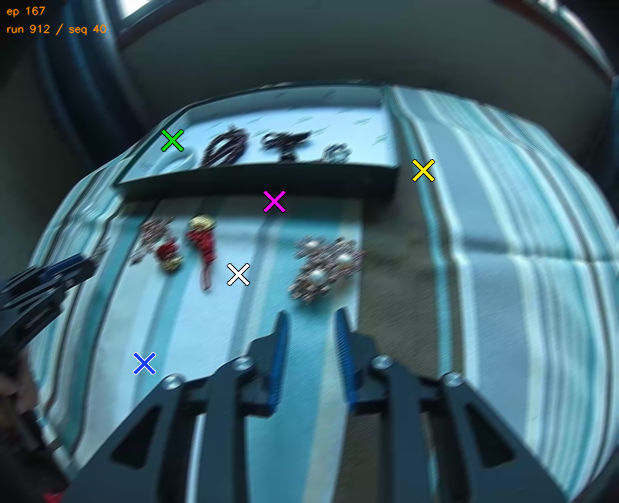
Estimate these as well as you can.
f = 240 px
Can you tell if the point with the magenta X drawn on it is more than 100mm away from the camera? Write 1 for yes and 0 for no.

1

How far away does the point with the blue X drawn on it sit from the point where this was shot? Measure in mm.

130

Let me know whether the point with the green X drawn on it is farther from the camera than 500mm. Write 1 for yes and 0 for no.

0

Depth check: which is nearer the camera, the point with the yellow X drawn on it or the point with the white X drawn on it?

point with the white X drawn on it

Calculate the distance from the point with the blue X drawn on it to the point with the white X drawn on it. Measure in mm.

103

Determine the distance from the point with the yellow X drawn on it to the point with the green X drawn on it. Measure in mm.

369

